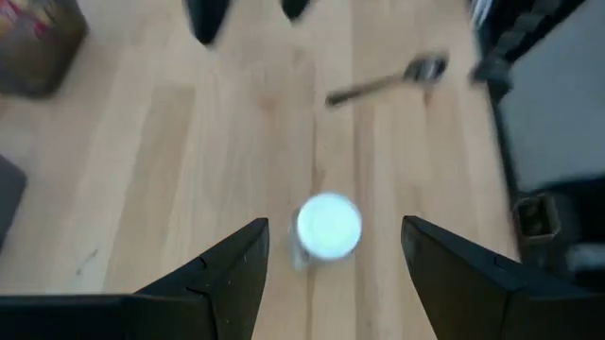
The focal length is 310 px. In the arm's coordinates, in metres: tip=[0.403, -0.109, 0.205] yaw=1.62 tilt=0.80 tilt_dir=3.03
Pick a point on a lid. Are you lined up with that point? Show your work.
Lid: at (328, 225)
Where the gripper would land if lowered straight down: (281, 282)
Error right in the image ~ 0.022 m
Error up in the image ~ 0.028 m
Image right, in the arm's axes = (cos(yaw), sin(yaw)) = (cos(1.62), sin(1.62)) = (-0.049, 0.999)
Image up, in the arm's axes = (-sin(yaw), cos(yaw)) = (-0.999, -0.049)
Move = error right * image right + error up * image up = 0.022 * (-0.049, 0.999) + 0.028 * (-0.999, -0.049) = (-0.029, 0.021) m
Goal = tip + move = (0.403, -0.109) + (-0.029, 0.021) = (0.374, -0.088) m
Distance to move = sqrt((-0.029)**2 + 0.021**2) = 0.036 m
Lined up (within 0.02 m)? 0.036 >= 0.02, so no
